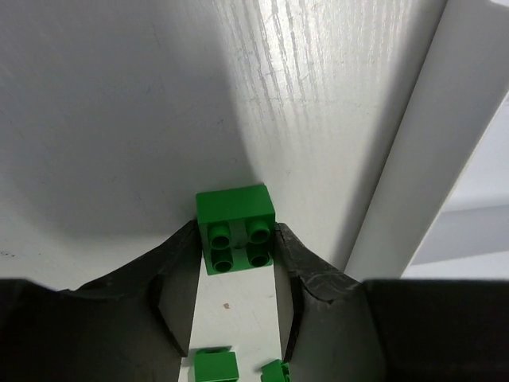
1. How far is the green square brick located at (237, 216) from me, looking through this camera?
127 millimeters.
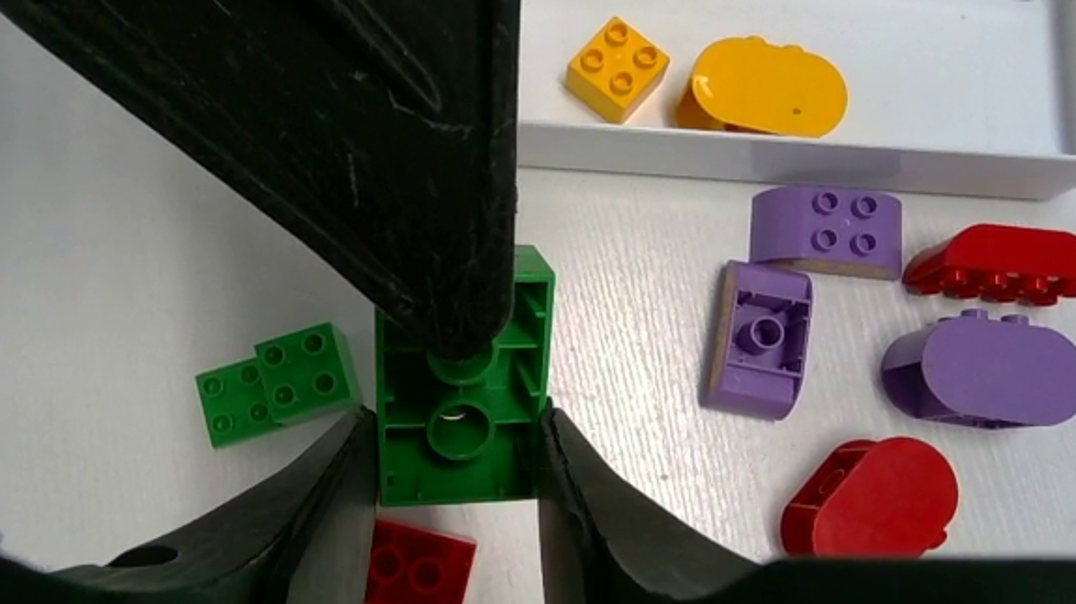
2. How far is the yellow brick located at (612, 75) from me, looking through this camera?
309 millimeters.
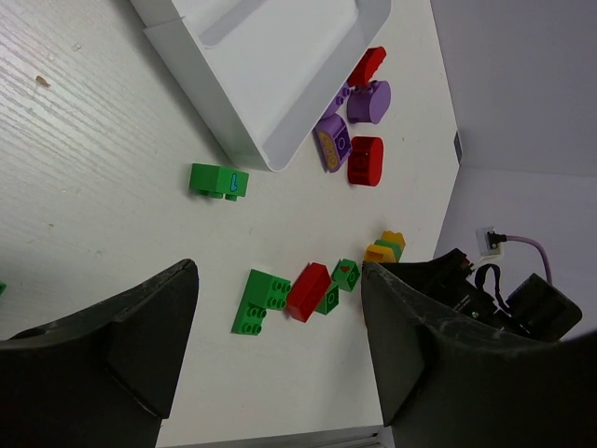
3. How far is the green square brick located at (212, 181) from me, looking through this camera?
271 millimeters.
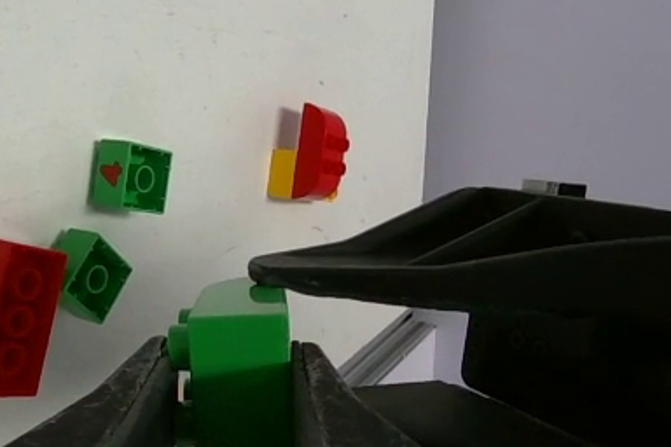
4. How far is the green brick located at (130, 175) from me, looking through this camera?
328 millimeters.
